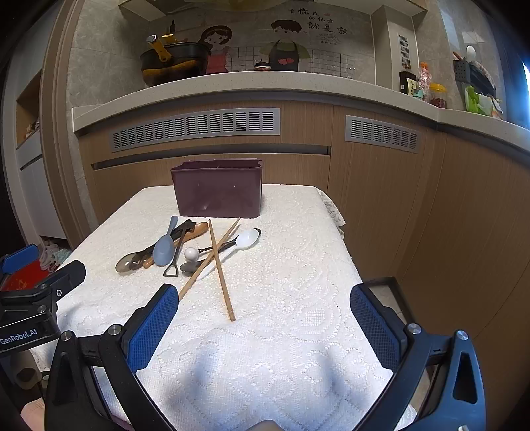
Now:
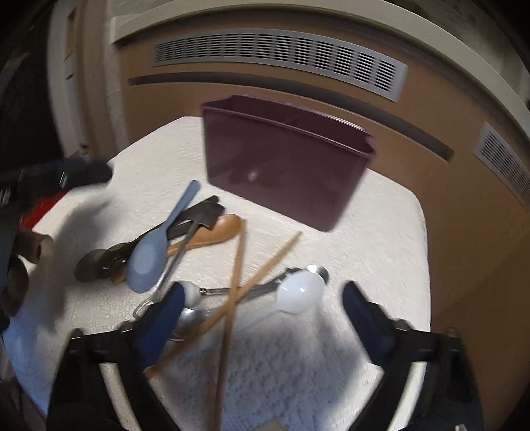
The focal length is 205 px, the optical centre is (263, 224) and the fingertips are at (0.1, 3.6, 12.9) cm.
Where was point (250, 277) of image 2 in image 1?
[220, 240]
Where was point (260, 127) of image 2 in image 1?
[204, 175]
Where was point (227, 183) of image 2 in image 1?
[193, 213]
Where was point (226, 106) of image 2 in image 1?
[182, 168]
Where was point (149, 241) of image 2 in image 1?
[162, 241]
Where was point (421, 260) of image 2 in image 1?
[322, 214]
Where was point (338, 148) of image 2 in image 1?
[242, 171]
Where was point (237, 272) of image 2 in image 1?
[213, 240]
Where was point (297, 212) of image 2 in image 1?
[235, 213]
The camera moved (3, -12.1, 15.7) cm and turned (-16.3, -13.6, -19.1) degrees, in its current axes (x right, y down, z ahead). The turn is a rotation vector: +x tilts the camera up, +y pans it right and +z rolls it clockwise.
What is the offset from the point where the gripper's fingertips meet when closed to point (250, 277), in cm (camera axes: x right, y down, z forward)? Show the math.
Same point in image 1: (220, 240)
Lens distortion: small
With the camera's turn undone = (220, 240) rotated by (16.3, 13.6, 19.1) degrees = (275, 175)
Parallax in y = 175 - 277 = -102 px
Pixels from centre = 175 - 224 = -49 px
Depth = (focal length · move down - pixels from centre · move ahead) / parallax = (205 · (-12.1) - (-49) · 15.7) / (-102) = (-2480.5 - (-769.3)) / (-102) = -1711.2 / (-102) = 16.8 cm
Right of the camera = (x - centre x) · depth / focal length = (250 - 263) · 16.8 / 205 = -1.1 cm
Down from the camera = (y - centre y) · depth / focal length = (277 - 224) · 16.8 / 205 = 4.3 cm
From the fingertips = (right, down, depth) - fingertips = (-1.1, 4.3, 16.8) - (0.1, 3.6, 12.9) = (-1.2, 0.7, 3.9) cm
Between the fingers? no
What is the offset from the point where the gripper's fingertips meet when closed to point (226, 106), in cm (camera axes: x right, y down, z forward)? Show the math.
Same point in image 1: (182, 168)
Lens distortion: too large to triangulate
Estimated depth ≈ 21.4 cm
Right of the camera ≈ -4.5 cm
Down from the camera ≈ -14.3 cm
From the fingertips = (right, down, depth) - fingertips = (-4.5, -14.3, 21.4) - (0.1, 3.6, 12.9) = (-4.6, -17.9, 8.5) cm
Between the fingers? no
